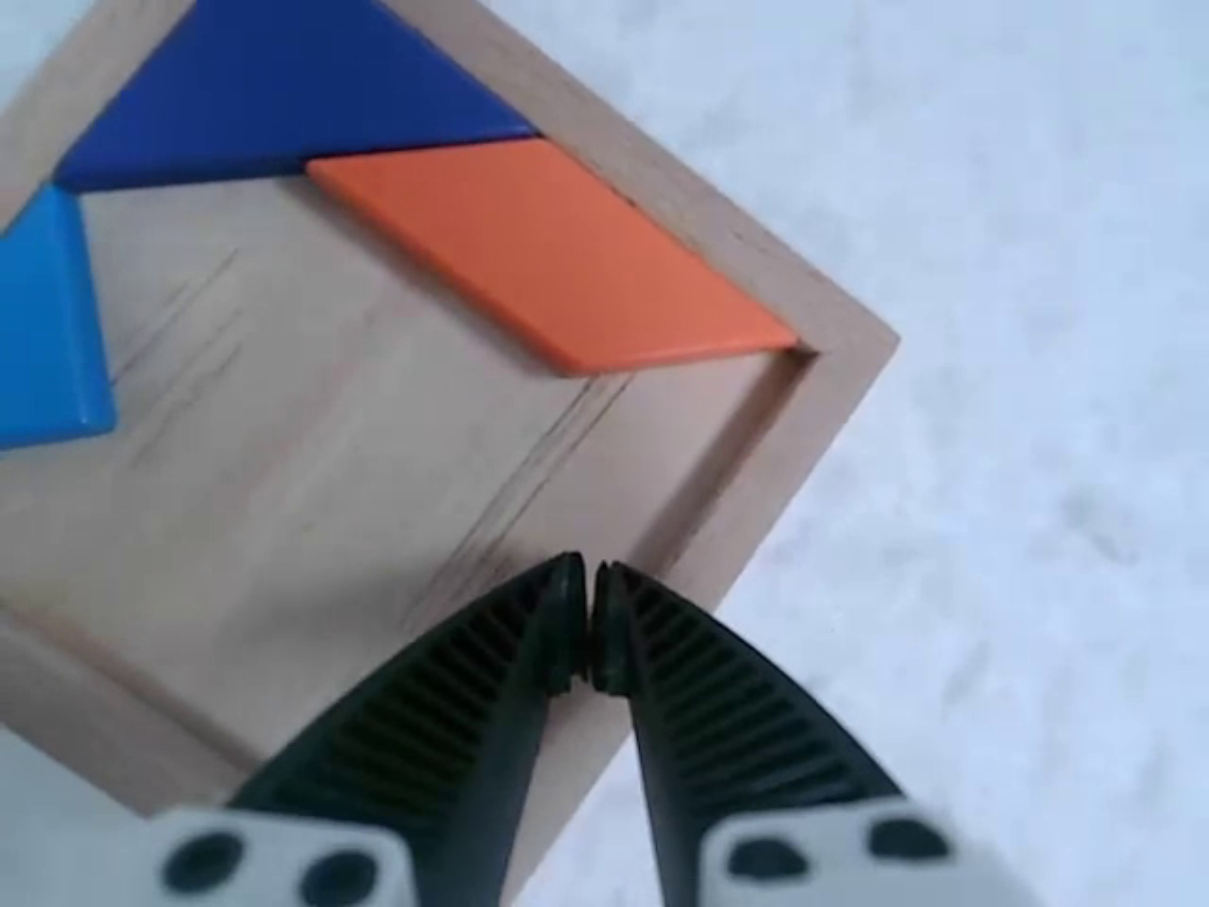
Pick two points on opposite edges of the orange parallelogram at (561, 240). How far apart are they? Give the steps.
True span ≈ 2.6 cm
Edge pixels: (498, 324), (605, 184)
Span in pixels = √((605 - 498)² + (324 - 184)²) = 176 px
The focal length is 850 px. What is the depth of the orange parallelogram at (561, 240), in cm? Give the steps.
Distance = focal length · true span / span in pixels = 850 · 2.6 / 176 = 12.6 cm
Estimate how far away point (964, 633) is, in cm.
13.8
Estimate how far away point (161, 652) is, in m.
0.119
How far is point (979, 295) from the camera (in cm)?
14.0
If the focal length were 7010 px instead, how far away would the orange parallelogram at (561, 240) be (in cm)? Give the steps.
Distance = focal length · true span / span in pixels = 7010 · 2.6 / 176 = 103.6 cm
